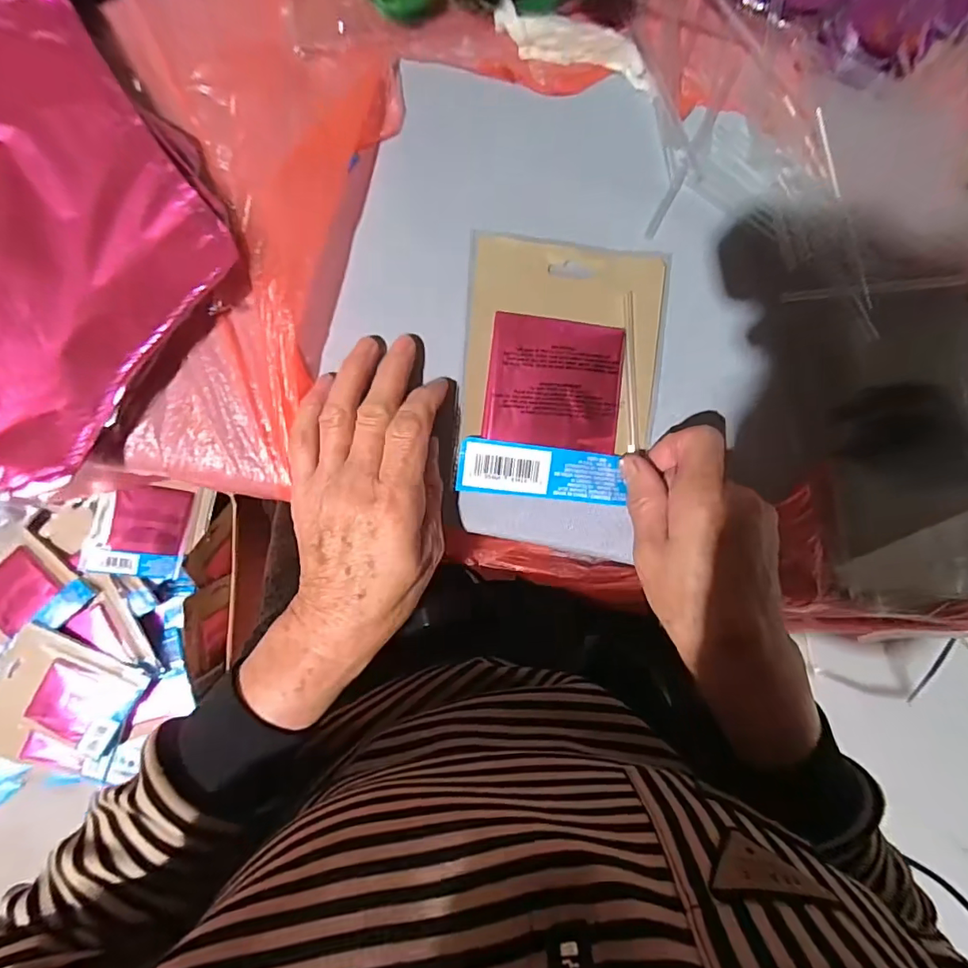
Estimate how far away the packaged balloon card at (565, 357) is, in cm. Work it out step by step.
Edges: (576, 245), (553, 448)
Physical span ≈ 12.3 cm
Span in the image = √((576 − 553)² + (448 − 245)²) = 204 px
Focal length ≈ 510 px
Depth = focal length × physical span ÷ span in the image = 510 × 12.3 ÷ 204 = 30.8 cm
